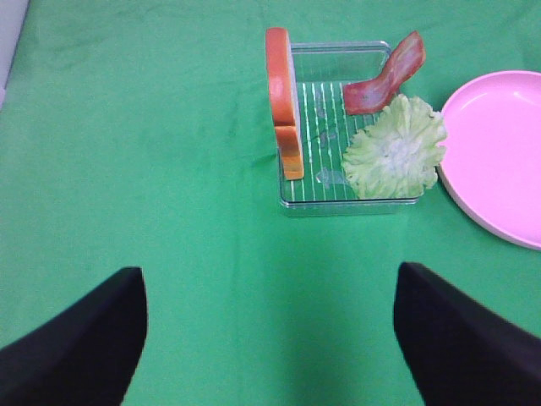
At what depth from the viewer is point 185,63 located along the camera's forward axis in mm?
515

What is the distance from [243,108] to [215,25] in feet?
0.436

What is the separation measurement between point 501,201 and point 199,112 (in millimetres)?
340

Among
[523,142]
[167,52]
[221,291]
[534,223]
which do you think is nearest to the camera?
[221,291]

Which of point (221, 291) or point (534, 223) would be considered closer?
point (221, 291)

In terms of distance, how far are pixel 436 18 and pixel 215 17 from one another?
0.289 m

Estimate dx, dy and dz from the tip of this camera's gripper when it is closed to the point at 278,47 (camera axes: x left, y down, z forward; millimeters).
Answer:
(-8, -146, 229)

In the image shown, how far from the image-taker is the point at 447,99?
49.7 centimetres

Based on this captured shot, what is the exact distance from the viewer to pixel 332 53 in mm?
471

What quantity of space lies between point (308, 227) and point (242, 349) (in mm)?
133

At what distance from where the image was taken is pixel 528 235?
1.364 feet

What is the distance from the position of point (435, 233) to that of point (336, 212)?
0.103 metres

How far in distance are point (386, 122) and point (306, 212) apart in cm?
13.1

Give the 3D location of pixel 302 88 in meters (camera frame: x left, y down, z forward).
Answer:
(-0.040, -0.116, 0.502)

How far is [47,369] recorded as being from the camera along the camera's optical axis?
70 millimetres

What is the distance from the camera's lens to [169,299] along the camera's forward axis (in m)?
0.398

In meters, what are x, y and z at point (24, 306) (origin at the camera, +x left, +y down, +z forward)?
(0.228, 0.114, 0.393)

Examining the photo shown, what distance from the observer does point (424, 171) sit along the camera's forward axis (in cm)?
39.0

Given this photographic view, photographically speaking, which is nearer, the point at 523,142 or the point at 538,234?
the point at 538,234

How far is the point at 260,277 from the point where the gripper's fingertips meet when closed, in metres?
0.293

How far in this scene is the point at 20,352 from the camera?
7.6 centimetres

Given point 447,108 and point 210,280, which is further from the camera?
point 447,108

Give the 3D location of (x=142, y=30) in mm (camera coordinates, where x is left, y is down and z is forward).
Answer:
(161, -196, 535)

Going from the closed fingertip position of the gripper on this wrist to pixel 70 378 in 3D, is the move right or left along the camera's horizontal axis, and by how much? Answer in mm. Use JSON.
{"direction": "left", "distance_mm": 36}

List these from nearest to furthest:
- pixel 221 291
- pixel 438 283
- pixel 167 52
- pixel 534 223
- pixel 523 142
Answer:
pixel 438 283 → pixel 221 291 → pixel 534 223 → pixel 523 142 → pixel 167 52

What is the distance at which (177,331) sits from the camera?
0.387m

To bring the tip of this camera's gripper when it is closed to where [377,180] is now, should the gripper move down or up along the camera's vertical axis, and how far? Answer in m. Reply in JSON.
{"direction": "up", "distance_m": 0.036}
